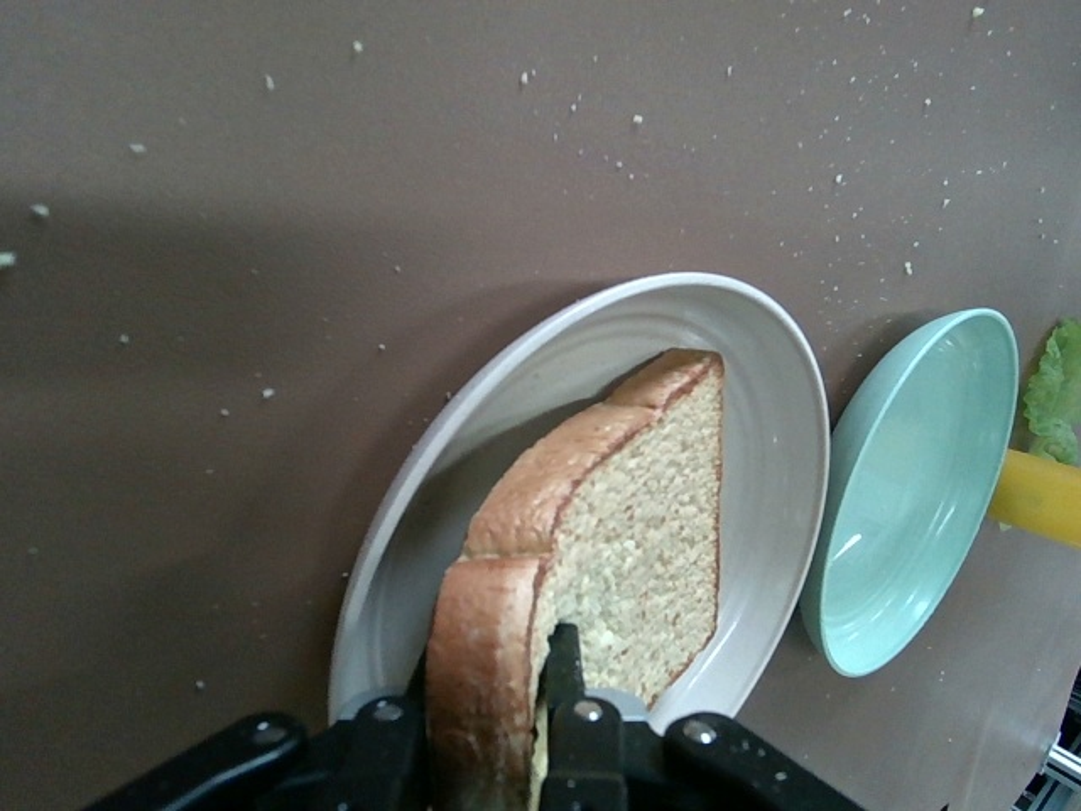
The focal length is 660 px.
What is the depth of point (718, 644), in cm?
26.6
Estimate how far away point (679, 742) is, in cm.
10.6
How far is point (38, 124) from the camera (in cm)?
10.6
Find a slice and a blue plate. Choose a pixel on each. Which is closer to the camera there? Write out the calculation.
Slice: at (595, 536), depth ≈ 16.1 cm
Blue plate: at (921, 435), depth ≈ 36.5 cm
Compare the depths: 16.1 < 36.5
Closer: slice
